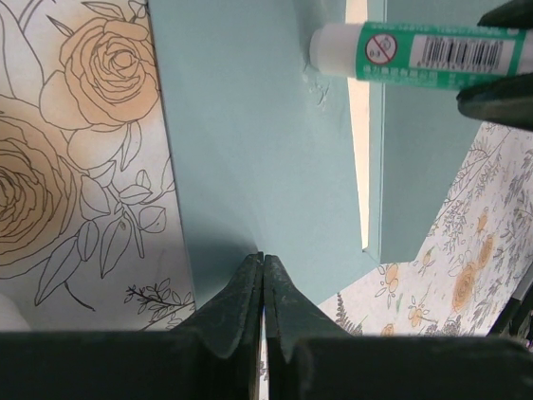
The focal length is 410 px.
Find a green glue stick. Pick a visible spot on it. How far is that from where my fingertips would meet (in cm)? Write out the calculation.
Where the fingertips would meet: pixel (262, 264), depth ≈ 14.9 cm
Green glue stick: pixel (407, 54), depth ≈ 12.8 cm
Forward = object depth − fingertip depth = 12.8 − 14.9 = -2.1 cm
Right of the fingertips ≈ 4.6 cm
Down from the fingertips ≈ -6.9 cm
Straight-line distance = √(forward² + right² + down²) = √((-2.1)² + 4.6² + (-6.9)²) = 8.6 cm
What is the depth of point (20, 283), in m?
0.100
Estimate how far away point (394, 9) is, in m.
0.177
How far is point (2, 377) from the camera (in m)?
0.031
